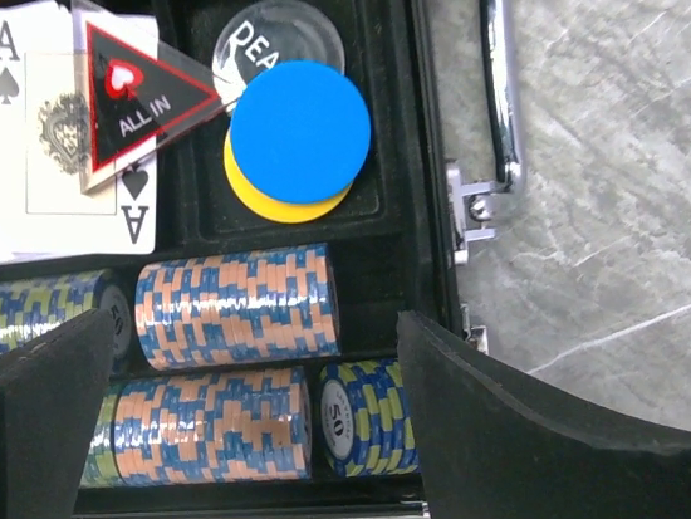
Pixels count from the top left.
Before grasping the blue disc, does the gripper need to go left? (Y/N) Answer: N
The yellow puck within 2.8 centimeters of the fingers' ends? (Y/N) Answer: N
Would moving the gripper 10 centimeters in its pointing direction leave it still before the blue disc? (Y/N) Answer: N
